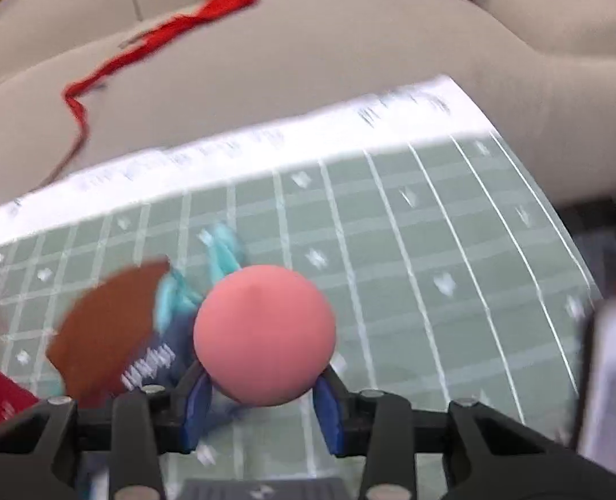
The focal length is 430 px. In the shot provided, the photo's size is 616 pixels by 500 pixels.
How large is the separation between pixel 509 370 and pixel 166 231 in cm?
31.9

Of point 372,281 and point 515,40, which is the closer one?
point 372,281

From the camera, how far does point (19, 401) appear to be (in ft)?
0.780

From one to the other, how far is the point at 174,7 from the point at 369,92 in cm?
71.7

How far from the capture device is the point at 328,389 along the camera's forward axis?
11.9 centimetres

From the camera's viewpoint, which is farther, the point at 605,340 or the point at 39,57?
the point at 39,57

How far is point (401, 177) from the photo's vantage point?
15.30 inches

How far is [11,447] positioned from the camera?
0.069m

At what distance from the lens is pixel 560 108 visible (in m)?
0.522

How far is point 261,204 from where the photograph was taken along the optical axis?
394 mm

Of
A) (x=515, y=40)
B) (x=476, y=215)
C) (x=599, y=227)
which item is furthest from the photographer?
(x=599, y=227)

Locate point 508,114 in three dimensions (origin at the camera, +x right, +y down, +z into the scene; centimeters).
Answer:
(27.9, -18.8, 52.5)

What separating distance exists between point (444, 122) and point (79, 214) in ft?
1.373

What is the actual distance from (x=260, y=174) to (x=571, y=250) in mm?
300

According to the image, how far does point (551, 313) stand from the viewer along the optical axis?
0.909 feet

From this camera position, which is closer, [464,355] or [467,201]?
[464,355]

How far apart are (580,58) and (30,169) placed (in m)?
0.875

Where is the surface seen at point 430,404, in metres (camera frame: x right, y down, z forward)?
(0.081, 0.097, 0.255)

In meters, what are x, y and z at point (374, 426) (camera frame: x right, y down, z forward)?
(0.015, 0.039, 0.088)

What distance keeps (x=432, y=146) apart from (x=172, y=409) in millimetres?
378

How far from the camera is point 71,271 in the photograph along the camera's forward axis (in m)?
0.381

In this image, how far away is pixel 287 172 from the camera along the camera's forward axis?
0.416m

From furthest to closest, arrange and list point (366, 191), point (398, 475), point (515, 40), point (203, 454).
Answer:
point (515, 40) > point (366, 191) > point (203, 454) > point (398, 475)
